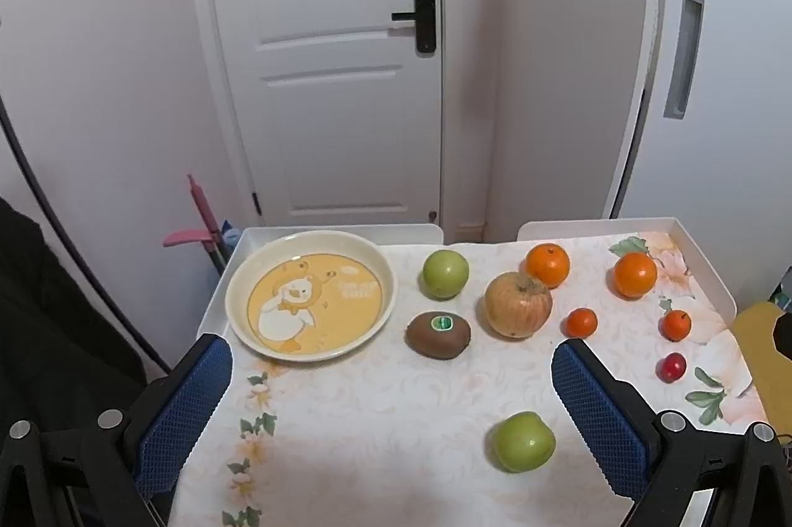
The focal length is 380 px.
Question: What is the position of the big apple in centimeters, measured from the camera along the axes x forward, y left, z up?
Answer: (35.3, -12.1, -7.1)

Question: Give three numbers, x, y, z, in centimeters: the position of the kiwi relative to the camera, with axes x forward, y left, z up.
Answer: (35.9, -4.2, -10.0)

